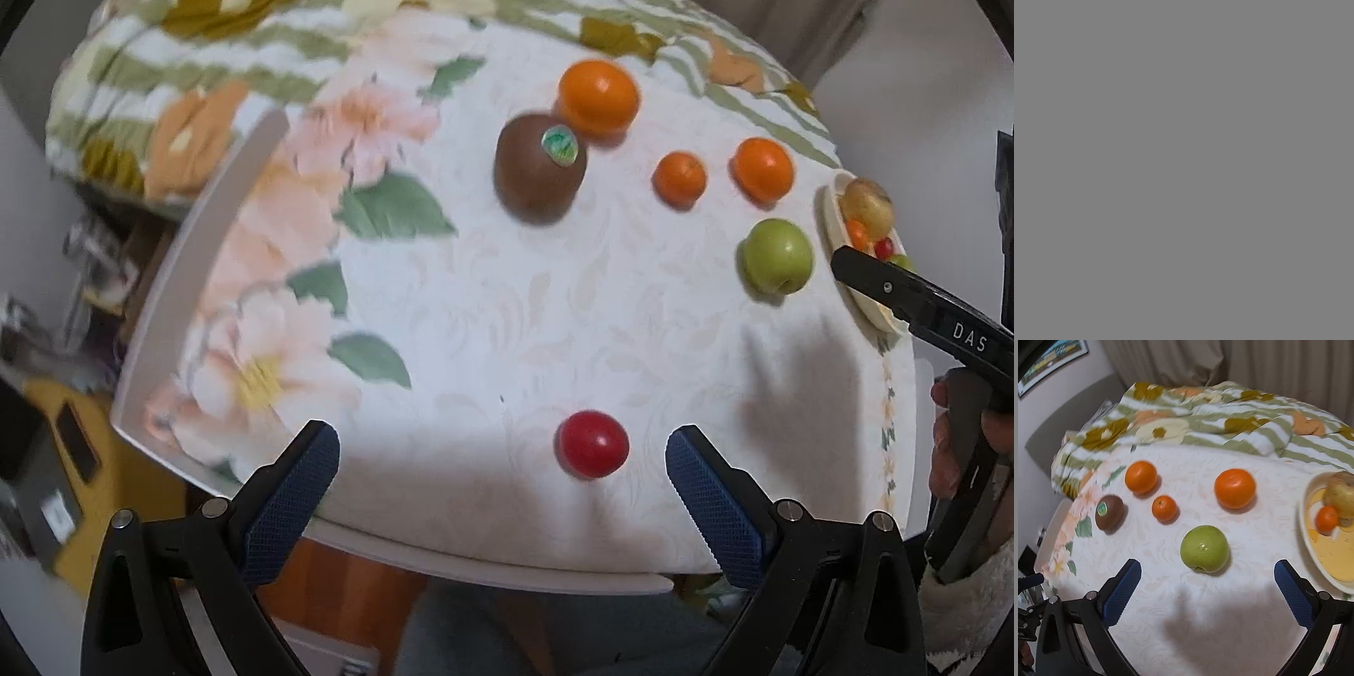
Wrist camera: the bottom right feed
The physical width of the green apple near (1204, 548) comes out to 5.4 cm.
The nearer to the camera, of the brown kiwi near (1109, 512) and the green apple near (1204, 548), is the green apple.
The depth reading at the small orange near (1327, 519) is 16.5 cm.
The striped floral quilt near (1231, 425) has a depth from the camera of 58.7 cm.
